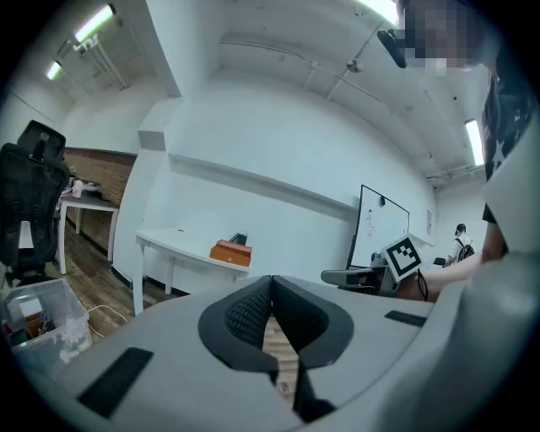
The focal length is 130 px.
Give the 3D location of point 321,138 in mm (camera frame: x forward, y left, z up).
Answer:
(1656, -748, 1130)

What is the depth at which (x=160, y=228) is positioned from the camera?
137.4cm

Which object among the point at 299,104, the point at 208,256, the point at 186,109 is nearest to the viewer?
the point at 208,256

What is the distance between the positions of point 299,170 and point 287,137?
0.520 meters

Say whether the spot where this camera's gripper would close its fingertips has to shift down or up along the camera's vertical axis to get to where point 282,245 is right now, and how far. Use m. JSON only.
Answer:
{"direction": "down", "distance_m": 0.351}

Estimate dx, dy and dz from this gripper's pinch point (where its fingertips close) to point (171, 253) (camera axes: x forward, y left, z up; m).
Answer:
(0.647, 0.724, -0.226)

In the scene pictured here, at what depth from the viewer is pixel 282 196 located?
65.87 inches

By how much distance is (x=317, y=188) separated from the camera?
1558mm

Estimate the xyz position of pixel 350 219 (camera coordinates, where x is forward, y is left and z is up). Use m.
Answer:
(1.816, -1.243, -0.080)

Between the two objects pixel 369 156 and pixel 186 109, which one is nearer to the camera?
pixel 186 109

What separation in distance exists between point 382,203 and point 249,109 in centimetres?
239.6

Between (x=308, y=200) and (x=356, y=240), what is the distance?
2.686 feet

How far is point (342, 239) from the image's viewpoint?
5.787ft

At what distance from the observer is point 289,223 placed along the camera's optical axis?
5.431 ft

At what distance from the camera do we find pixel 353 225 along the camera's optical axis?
5.956ft

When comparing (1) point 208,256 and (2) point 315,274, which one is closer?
(1) point 208,256

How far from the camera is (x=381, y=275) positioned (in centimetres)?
17.8

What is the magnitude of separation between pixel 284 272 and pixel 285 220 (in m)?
0.684

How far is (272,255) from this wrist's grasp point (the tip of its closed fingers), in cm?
154.7

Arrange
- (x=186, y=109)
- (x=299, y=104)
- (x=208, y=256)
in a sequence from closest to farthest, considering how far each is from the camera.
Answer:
(x=208, y=256)
(x=186, y=109)
(x=299, y=104)

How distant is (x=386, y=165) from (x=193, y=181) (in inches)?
129.92

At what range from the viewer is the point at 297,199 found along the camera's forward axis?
170.1 cm

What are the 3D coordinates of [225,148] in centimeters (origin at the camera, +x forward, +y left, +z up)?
(141.7, 56.5, 82.4)

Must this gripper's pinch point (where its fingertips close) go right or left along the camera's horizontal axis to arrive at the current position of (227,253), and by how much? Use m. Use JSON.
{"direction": "left", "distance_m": 0.285}

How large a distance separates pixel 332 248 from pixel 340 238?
0.652 ft

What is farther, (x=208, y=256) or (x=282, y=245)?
(x=282, y=245)

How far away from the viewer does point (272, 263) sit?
157.5cm
